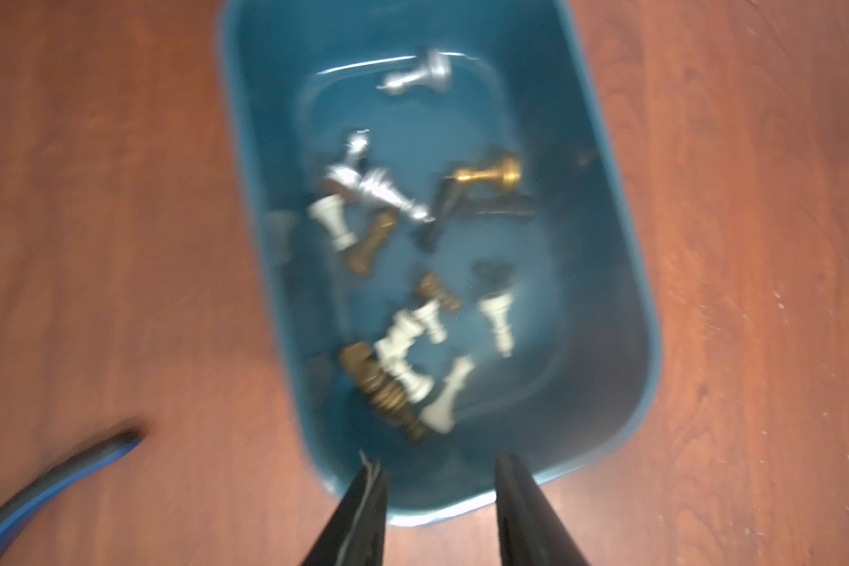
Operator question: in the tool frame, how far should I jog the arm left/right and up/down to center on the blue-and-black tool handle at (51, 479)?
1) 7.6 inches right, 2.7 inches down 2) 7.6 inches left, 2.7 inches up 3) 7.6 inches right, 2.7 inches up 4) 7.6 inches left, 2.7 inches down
4)

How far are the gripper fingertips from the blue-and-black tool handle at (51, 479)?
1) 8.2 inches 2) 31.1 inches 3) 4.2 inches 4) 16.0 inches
1)

